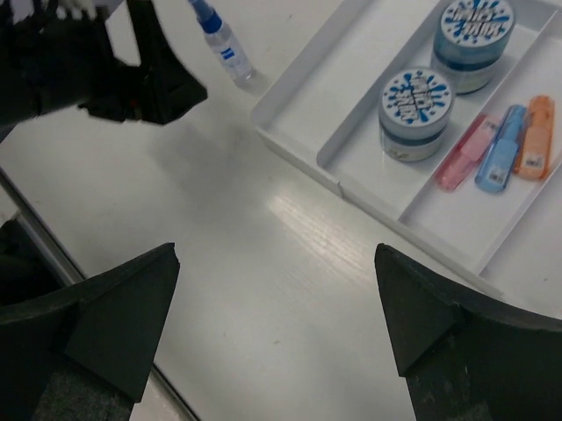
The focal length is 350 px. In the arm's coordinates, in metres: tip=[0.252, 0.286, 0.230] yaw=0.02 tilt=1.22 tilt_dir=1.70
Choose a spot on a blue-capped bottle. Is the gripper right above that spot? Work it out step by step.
Blue-capped bottle: pixel (475, 28)
Spot straight below the gripper: (346, 295)
Offset right in the image ≈ 0.136 m
Offset up in the image ≈ 0.220 m
Image right, in the arm's axes = (cos(yaw), sin(yaw)) = (cos(0.02), sin(0.02)) = (1.000, 0.020)
Image up, in the arm's axes = (-sin(yaw), cos(yaw)) = (-0.020, 1.000)
Move = offset right × image right + offset up × image up = 0.136 × (1.000, 0.020) + 0.220 × (-0.020, 1.000) = (0.132, 0.223) m
New position = tip + move = (0.252, 0.286) + (0.132, 0.223) = (0.384, 0.509) m
Distance to move = √(0.132² + 0.223²) = 0.259 m
Lined up (within 0.02 m)? 0.259 ≥ 0.02, so no
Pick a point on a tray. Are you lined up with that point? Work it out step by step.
Tray: pixel (314, 117)
Spot straight below the gripper: (346, 295)
Offset right in the image ≈ -0.026 m
Offset up in the image ≈ 0.202 m
Image right, in the arm's axes = (cos(yaw), sin(yaw)) = (cos(0.02), sin(0.02)) = (1.000, 0.020)
Image up, in the arm's axes = (-sin(yaw), cos(yaw)) = (-0.020, 1.000)
Move = offset right × image right + offset up × image up = -0.026 × (1.000, 0.020) + 0.202 × (-0.020, 1.000) = (-0.030, 0.201) m
New position = tip + move = (0.252, 0.286) + (-0.030, 0.201) = (0.222, 0.487) m
Distance to move = √((-0.030)² + 0.201²) = 0.203 m
Lined up (within 0.02 m)? 0.203 ≥ 0.02, so no
